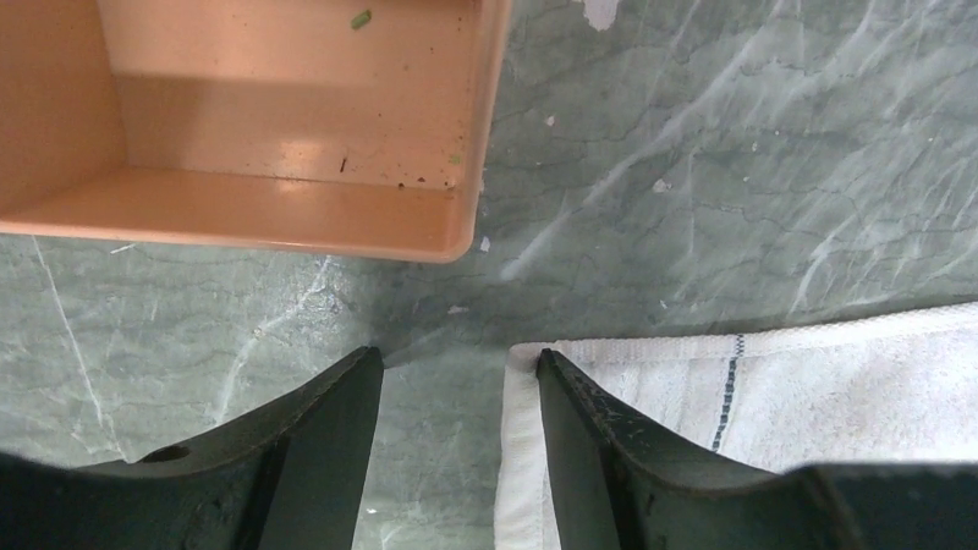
<question>i need the depth for the towel at x=868, y=390
(Unit: cm) Number only.</question>
<answer>16.2</answer>
<question>From the jaws, how far left or right is the towel at x=868, y=390 in cm?</question>
<answer>12.6 to the right</answer>
